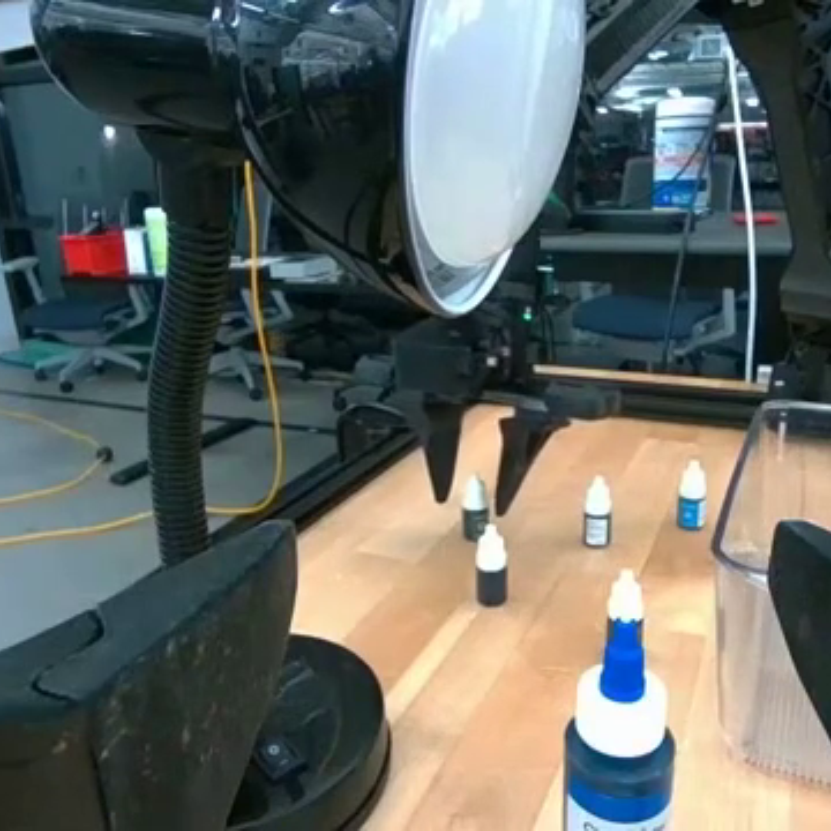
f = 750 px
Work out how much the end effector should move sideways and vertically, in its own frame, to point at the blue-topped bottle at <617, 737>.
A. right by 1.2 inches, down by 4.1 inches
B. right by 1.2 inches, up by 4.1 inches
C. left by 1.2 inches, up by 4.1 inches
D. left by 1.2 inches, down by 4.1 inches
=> A
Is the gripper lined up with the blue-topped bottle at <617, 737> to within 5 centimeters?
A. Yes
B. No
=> B
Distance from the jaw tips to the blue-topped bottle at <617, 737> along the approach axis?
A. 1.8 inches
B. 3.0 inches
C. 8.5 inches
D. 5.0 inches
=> B
